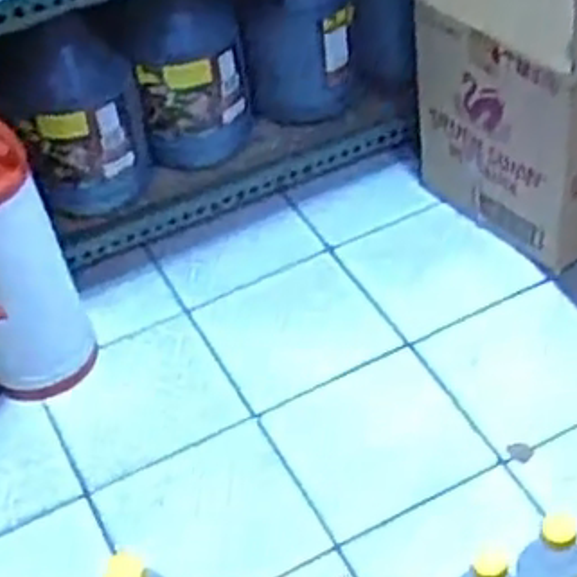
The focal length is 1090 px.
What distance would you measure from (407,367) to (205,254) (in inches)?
12.47

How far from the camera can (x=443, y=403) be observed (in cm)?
120.9

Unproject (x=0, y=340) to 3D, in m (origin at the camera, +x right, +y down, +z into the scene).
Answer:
(-0.323, 0.060, 1.244)

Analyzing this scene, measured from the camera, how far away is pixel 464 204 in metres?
1.406

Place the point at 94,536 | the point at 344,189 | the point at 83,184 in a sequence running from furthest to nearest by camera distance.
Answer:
the point at 344,189 → the point at 83,184 → the point at 94,536

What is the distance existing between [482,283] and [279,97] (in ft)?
1.188

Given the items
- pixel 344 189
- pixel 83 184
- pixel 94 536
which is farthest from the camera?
pixel 344 189

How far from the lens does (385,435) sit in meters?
1.218

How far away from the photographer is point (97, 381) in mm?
1296

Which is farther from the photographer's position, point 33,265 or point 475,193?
point 475,193

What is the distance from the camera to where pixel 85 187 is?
132.1 centimetres

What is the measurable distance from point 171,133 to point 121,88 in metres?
0.102

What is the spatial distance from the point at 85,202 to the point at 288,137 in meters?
0.272

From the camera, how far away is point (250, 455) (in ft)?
3.986

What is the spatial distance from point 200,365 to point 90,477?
0.217m

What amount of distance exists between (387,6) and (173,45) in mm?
275

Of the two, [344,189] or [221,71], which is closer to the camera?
[221,71]

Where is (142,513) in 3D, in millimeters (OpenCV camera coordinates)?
(-161, 249, 1201)

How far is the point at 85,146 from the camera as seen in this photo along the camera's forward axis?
51.15 inches

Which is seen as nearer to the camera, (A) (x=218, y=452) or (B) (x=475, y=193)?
(A) (x=218, y=452)

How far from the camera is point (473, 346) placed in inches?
49.46

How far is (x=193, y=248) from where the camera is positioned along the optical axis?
139.8cm

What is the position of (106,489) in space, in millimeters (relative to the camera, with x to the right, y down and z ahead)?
(-198, 220, 1187)
